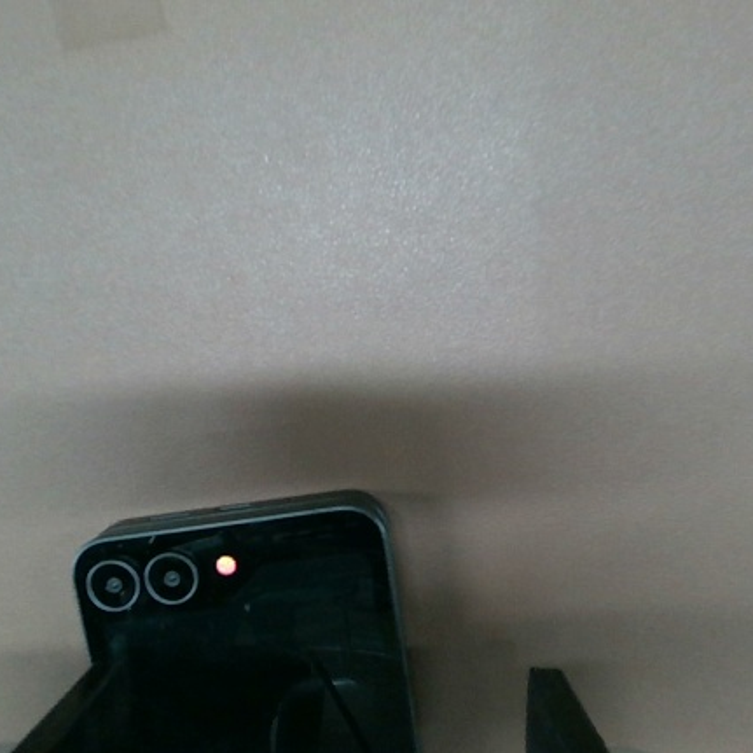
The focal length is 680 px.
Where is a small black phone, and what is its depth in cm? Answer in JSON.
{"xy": [248, 619], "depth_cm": 14.3}
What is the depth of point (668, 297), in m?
0.150
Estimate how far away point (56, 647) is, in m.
0.164
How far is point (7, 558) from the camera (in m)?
0.160
